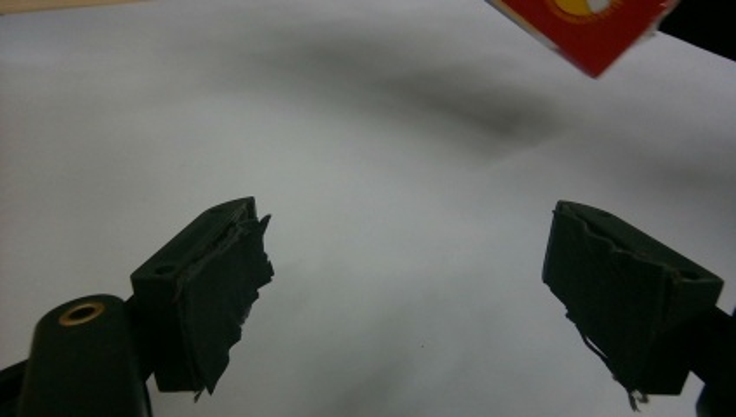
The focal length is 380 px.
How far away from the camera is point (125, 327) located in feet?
0.198

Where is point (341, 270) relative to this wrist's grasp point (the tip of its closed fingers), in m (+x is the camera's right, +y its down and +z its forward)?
(-0.022, 0.020, 0.058)

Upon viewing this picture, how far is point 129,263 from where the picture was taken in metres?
0.163

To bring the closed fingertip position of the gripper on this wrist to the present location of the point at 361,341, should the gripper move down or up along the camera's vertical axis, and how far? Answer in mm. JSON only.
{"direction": "down", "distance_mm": 45}

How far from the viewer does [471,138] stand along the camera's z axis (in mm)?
253

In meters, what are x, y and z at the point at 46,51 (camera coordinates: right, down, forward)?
(-0.236, -0.116, 0.275)

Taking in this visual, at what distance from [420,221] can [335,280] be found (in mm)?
57

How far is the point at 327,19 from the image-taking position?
363mm

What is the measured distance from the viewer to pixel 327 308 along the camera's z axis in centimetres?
15.8

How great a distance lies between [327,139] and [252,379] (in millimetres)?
146

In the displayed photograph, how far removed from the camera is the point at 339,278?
0.169 meters

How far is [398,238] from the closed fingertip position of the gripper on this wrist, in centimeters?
7.5

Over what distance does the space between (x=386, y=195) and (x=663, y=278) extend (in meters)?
0.151

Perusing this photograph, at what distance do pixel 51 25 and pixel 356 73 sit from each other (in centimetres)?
24.9

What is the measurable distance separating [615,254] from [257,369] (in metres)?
0.121

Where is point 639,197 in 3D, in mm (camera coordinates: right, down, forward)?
(166, -7, 228)

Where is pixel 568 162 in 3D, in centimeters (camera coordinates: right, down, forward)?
(13.1, -3.0, 24.6)

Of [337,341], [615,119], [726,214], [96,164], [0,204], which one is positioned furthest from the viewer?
[615,119]

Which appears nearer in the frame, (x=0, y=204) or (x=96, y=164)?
(x=0, y=204)

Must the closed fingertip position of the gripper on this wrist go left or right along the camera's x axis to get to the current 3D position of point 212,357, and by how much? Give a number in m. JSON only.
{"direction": "left", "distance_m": 0.040}

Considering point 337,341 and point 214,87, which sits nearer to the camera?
point 337,341

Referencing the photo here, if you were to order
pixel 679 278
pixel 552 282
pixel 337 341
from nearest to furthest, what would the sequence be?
pixel 679 278, pixel 552 282, pixel 337 341

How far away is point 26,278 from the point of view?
0.153 m

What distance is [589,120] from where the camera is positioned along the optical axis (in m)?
0.285

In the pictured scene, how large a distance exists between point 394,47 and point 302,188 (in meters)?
0.196

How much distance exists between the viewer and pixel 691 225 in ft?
0.709

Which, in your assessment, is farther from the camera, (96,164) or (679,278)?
(96,164)
